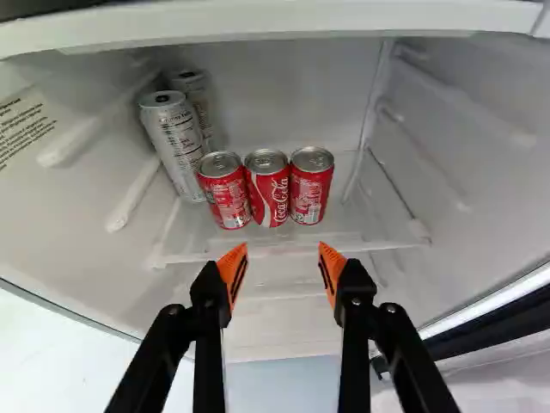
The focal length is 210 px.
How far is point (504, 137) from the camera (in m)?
0.18
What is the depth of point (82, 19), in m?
0.11
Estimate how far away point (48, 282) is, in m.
0.16
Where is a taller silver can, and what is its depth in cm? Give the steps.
Pixel: (175, 144)
Opposite edges: (158, 156), (202, 134)
Size in the image = √((202 - 158)² + (156 - 134)²) = 49 px
Actual size ≈ 6.7 cm
Distance = focal length × actual size / size in the image = 210 × 6.7 / 49 = 28.7 cm
